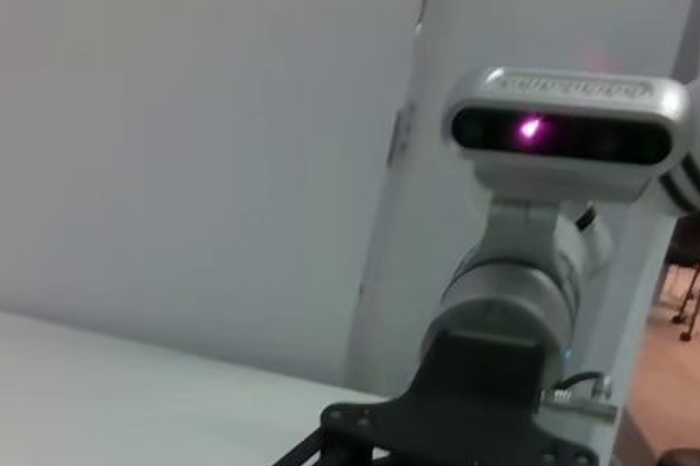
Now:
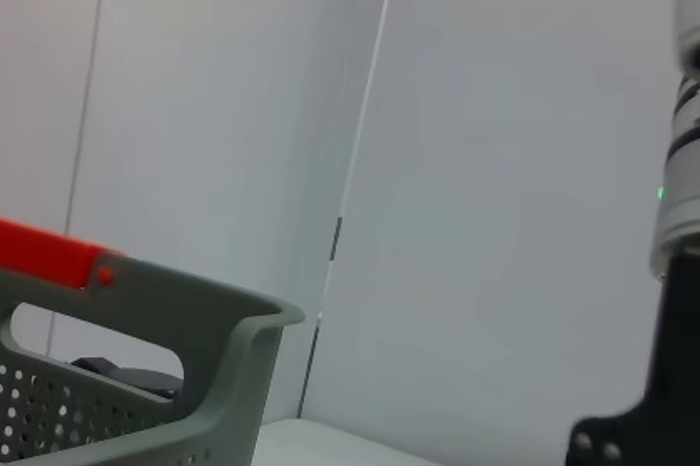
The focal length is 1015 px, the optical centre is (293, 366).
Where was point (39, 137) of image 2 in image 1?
out of view
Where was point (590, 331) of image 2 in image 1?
[215, 158]
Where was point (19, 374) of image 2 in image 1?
out of view
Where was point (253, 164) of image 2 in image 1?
out of view
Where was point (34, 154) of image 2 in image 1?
out of view
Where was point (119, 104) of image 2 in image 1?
out of view
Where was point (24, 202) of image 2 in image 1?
out of view
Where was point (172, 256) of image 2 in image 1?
out of view
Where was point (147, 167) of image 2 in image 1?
out of view
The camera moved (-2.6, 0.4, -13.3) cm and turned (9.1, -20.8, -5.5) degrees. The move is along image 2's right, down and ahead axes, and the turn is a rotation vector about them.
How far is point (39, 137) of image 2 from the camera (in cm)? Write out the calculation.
Same point in image 1: out of view, so can't triangulate
Estimated depth ~ 62.9 cm
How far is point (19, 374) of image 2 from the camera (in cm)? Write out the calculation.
Same point in image 1: out of view, so can't triangulate
Estimated depth ~ 52.9 cm
